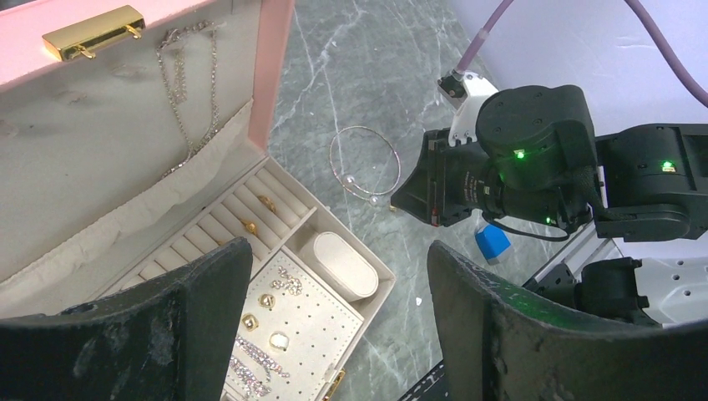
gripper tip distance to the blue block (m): 0.422
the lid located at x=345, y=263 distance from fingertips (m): 0.173
